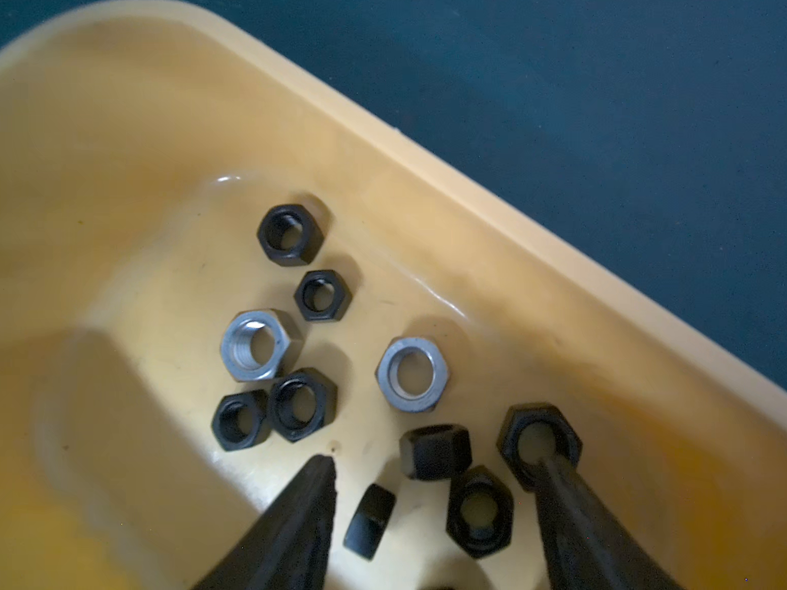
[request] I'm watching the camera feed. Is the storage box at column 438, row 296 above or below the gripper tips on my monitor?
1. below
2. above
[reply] 2.
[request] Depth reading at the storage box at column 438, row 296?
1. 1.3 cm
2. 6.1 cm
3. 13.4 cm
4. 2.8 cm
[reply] 3.
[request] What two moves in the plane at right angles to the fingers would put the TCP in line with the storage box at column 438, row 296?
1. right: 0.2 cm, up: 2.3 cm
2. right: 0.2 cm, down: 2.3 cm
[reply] 1.
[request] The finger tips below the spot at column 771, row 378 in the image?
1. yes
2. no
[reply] 1.
